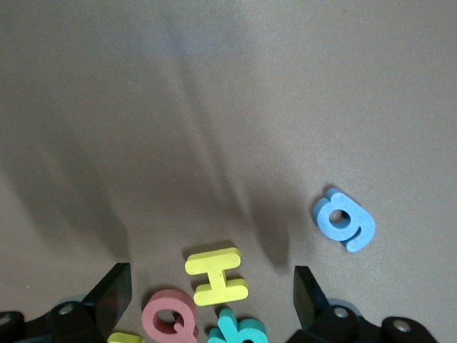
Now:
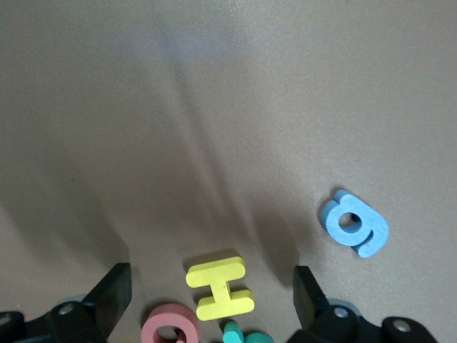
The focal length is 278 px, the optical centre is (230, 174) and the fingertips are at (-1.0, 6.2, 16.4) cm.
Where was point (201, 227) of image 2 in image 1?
[200, 218]
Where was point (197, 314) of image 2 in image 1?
[194, 300]
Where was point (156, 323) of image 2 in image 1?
[156, 307]
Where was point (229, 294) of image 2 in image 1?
[225, 282]
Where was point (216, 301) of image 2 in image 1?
[212, 288]
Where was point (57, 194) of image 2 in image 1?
[67, 183]
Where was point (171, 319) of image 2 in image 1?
[170, 303]
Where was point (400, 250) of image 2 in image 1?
[386, 246]
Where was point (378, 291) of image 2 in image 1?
[364, 284]
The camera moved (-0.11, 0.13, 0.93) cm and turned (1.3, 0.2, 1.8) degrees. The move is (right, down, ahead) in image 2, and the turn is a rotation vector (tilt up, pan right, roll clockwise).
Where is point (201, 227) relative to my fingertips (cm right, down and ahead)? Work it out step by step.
Same point in image 1: (200, 218)
Lens distortion: small
With the camera's turn undone = (200, 218) rotated by (-1.3, -0.2, -1.8) degrees = (200, 225)
Parallax in y = 225 - 227 = -2 px, too small to triangulate
Depth by eye: about 14.7 cm
Right of the camera = (x - centre x) * depth / focal length = (201 - 230) * 14.7 / 278 = -1.5 cm
Down from the camera = (y - centre y) * depth / focal length = (227 - 174) * 14.7 / 278 = 2.8 cm
From the fingertips = (right, down, depth) - fingertips = (-1.5, 2.8, 14.7) - (-1.0, 6.2, 16.4) = (-0.5, -3.4, -1.7) cm
Between the fingers? no
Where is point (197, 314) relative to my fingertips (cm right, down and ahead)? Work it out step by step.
Same point in image 1: (194, 300)
Lens distortion: small
With the camera's turn undone = (194, 300) rotated by (-1.3, -0.2, -1.8) degrees = (197, 309)
Parallax in y = 309 - 314 = -5 px, too small to triangulate
Depth by eye: about 14.8 cm
Right of the camera = (x - centre x) * depth / focal length = (197 - 230) * 14.8 / 278 = -1.8 cm
Down from the camera = (y - centre y) * depth / focal length = (314 - 174) * 14.8 / 278 = 7.5 cm
From the fingertips = (right, down, depth) - fingertips = (-1.8, 7.5, 14.8) - (-1.0, 6.2, 16.4) = (-0.8, 1.3, -1.6) cm
Between the fingers? maybe
